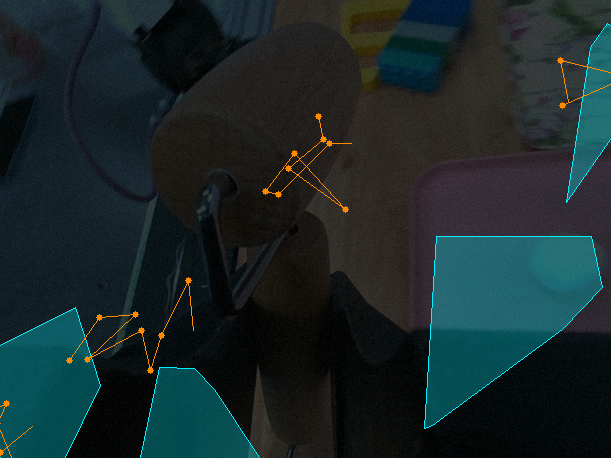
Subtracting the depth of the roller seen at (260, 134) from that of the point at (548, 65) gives 0.32m.
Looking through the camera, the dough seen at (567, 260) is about 0.28m away.
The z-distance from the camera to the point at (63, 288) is 0.50m.
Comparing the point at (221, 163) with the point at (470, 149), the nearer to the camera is the point at (221, 163).
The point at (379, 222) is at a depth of 0.39m.
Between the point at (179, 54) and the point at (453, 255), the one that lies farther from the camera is the point at (179, 54).
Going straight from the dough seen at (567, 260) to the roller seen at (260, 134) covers 0.29m.
